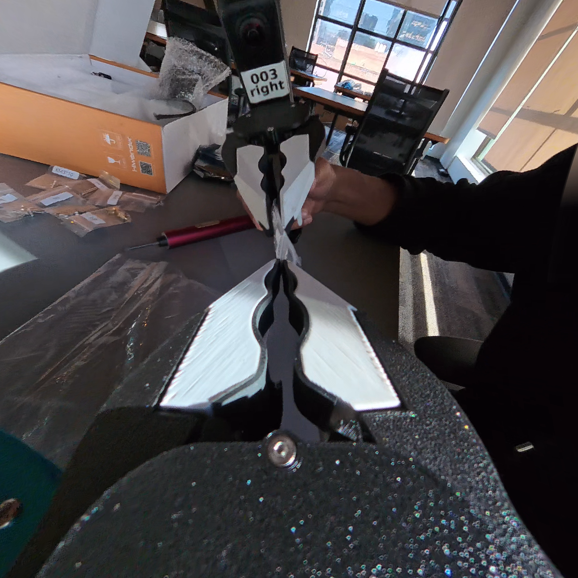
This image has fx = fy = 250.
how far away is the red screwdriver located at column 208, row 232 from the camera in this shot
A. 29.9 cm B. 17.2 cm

A

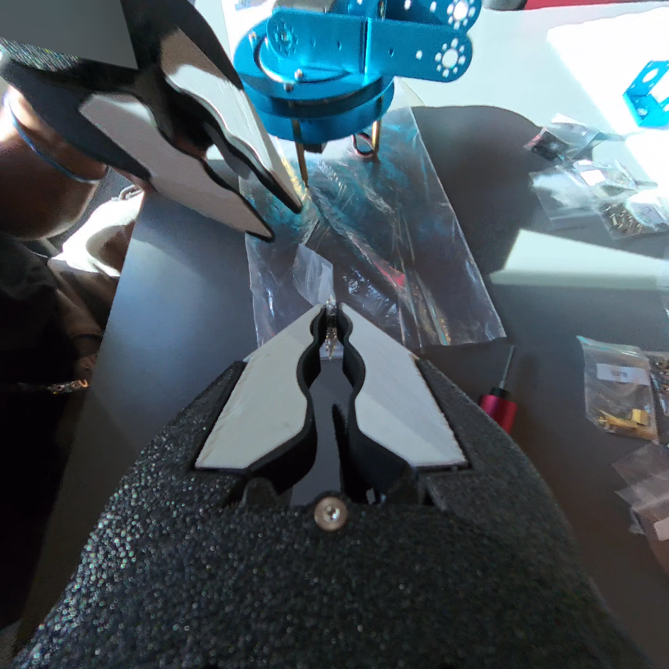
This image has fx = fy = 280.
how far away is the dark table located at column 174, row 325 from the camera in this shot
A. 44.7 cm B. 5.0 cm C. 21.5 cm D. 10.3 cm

C

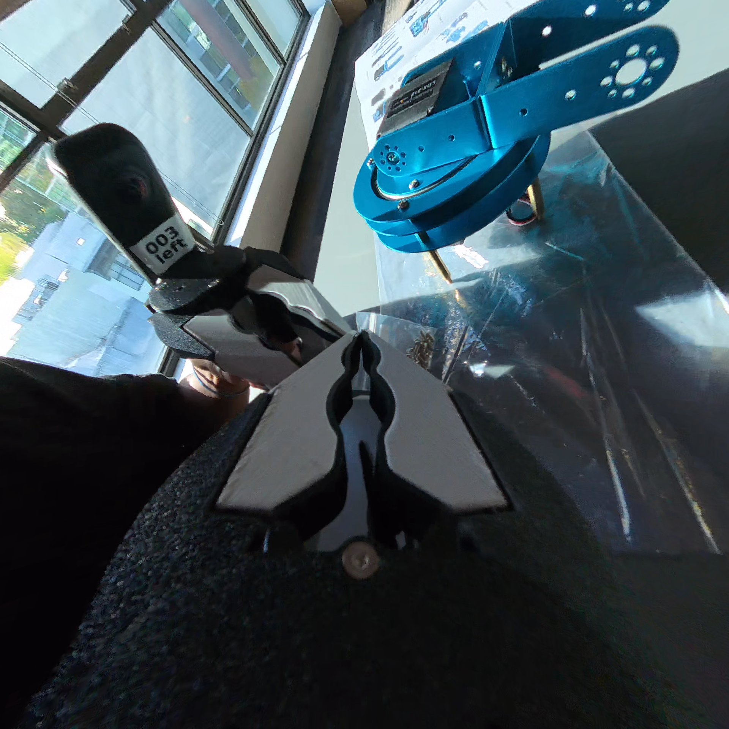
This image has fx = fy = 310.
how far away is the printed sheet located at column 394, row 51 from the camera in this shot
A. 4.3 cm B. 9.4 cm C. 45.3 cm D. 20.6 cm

C

